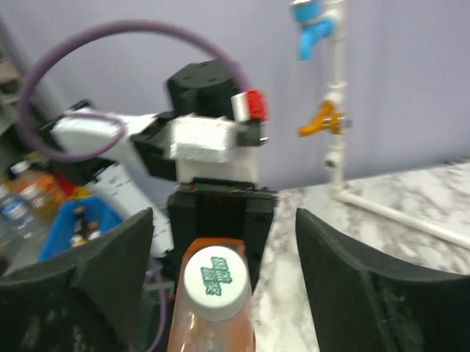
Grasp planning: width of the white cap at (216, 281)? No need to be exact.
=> 1 inch.
